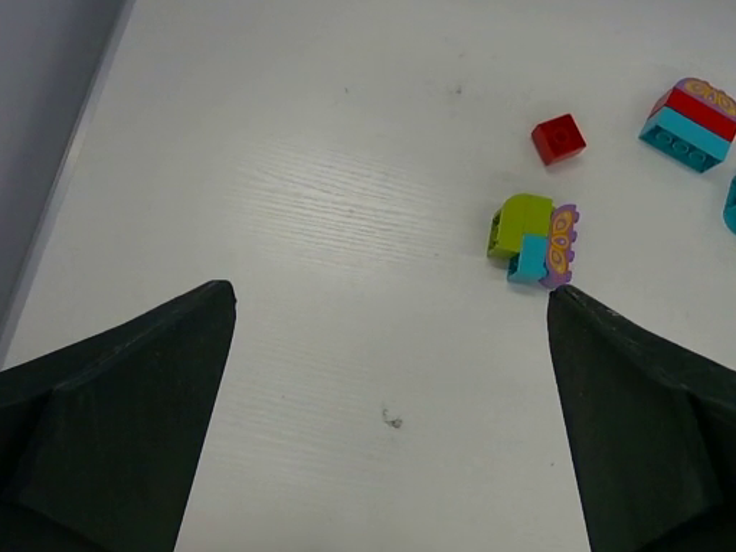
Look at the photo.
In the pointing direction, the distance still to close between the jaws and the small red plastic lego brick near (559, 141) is 26.4 centimetres.
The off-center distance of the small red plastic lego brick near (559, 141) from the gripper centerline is 12.7 centimetres to the right.
